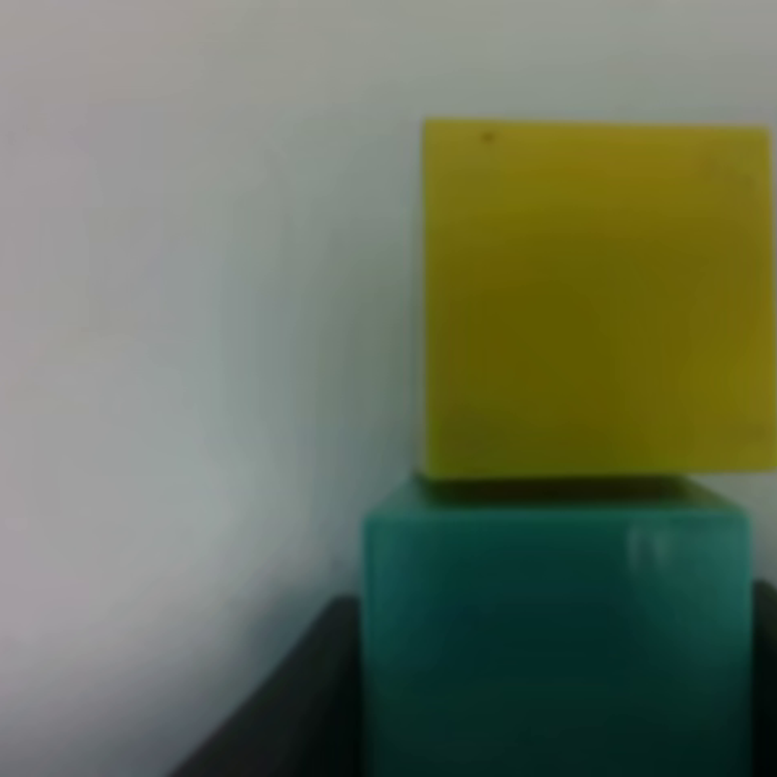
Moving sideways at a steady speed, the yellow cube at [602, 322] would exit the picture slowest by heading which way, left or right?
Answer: left
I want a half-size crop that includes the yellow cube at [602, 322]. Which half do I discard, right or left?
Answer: left
